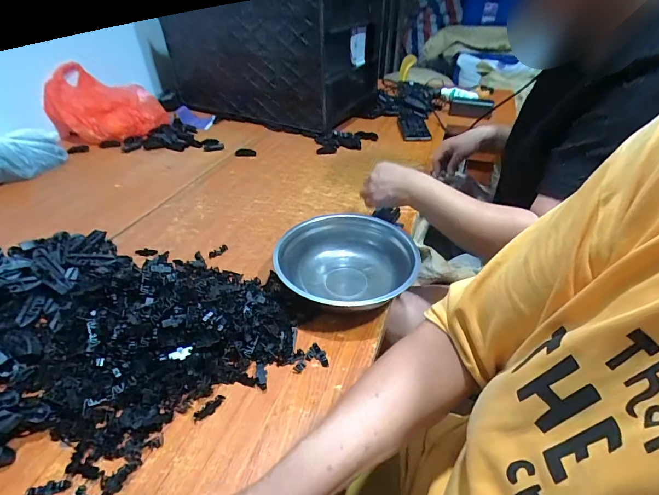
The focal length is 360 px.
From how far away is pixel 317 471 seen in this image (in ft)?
0.829

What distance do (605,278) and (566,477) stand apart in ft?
0.354

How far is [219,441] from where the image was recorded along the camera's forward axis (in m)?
0.370

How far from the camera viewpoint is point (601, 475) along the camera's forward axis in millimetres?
173

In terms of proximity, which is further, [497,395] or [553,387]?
[497,395]

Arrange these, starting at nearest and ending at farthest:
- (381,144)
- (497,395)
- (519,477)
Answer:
(519,477) < (497,395) < (381,144)

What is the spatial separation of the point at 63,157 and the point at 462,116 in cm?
123.2

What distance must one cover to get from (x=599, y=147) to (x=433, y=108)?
914 mm

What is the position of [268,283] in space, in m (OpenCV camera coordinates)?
(-0.092, 0.055, 0.546)

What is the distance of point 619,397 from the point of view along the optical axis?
182 millimetres

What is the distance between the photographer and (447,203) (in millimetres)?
530

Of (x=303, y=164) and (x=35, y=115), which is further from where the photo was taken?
(x=35, y=115)

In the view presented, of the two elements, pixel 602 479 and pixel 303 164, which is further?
pixel 303 164

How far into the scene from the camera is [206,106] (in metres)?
1.332

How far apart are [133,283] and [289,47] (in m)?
0.817

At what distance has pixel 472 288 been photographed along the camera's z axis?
0.311m

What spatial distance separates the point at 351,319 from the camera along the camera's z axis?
19.53 inches

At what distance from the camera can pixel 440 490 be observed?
0.333 m

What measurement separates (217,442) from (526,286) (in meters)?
0.326

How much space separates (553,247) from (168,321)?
1.297 feet

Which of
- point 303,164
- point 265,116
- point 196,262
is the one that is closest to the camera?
point 196,262

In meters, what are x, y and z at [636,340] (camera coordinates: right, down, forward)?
(0.149, 0.045, 0.176)

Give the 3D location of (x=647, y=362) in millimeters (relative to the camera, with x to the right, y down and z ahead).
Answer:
(151, 55, 173)
